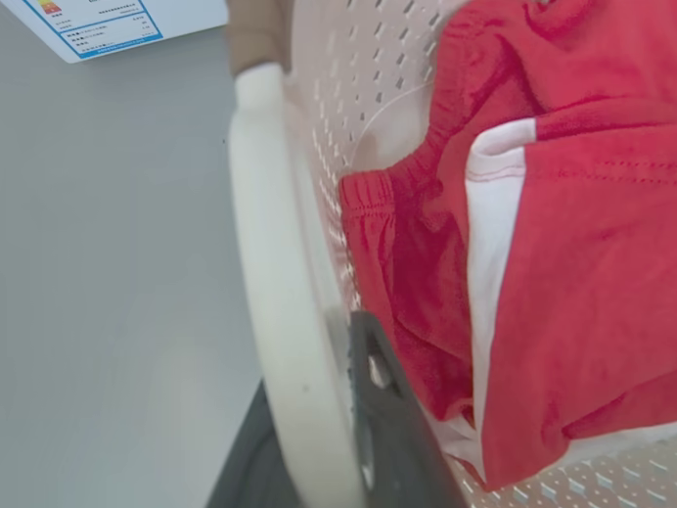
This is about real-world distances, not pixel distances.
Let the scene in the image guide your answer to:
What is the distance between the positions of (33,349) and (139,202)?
0.491ft

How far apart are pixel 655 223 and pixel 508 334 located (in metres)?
0.052

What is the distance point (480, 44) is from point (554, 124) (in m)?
0.039

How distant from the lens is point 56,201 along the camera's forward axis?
40.1 centimetres

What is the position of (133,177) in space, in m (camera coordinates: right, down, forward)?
(-0.174, -0.065, 0.403)

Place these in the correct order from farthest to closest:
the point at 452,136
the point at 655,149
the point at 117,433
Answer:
the point at 117,433 > the point at 452,136 > the point at 655,149

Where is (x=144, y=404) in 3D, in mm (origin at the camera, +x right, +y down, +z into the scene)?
(-158, 122, 385)

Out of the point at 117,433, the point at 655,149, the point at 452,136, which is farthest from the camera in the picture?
the point at 117,433

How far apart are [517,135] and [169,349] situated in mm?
335

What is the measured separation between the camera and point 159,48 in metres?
0.408

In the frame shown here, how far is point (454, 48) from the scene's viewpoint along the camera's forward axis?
0.161m

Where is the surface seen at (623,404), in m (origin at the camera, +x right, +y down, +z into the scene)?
(0.093, 0.049, 0.154)

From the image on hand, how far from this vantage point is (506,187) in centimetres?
13.9

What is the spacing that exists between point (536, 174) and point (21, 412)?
0.430 meters

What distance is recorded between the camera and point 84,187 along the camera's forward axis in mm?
402

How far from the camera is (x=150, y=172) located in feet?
1.322

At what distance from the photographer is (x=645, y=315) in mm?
137

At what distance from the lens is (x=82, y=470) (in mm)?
379

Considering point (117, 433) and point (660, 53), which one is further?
point (117, 433)

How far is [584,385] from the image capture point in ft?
0.477

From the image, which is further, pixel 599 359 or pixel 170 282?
pixel 170 282

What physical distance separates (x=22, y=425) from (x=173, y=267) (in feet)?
0.579
